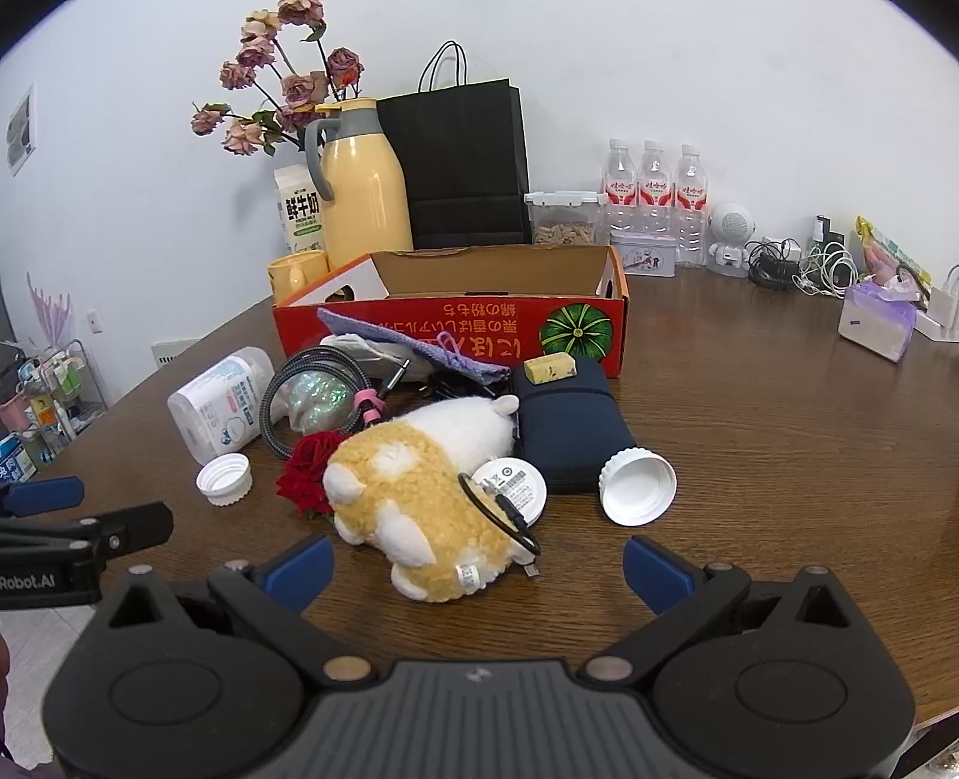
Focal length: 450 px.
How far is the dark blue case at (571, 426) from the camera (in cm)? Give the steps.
Physical size ≈ 6.6 cm
Endpoints: (518, 436), (622, 417)
Size in the image = √((622 − 518)² + (436 − 417)²) = 106 px
Distance = focal length × physical size ÷ size in the image = 450 × 6.6 ÷ 106 = 28.0 cm
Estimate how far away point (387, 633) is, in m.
0.185
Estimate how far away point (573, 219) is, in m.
0.624
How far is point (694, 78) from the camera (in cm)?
52.6
